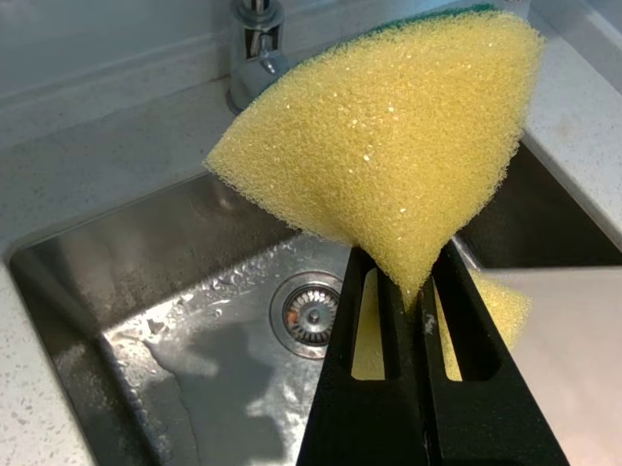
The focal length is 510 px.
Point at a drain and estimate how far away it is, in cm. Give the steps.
Position in the image: (305, 301)
Edges: (292, 351), (312, 272)
Apparent span = sqrt((312 - 292)^2 + (351 - 272)^2) = 81 px
Actual span: about 9.6 cm
Distance from the camera = focal length * actual span / apparent span = 510 * 9.6 / 81 = 60.4 cm
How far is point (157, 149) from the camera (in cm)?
44.6
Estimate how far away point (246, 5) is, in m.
0.347
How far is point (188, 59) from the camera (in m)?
0.459
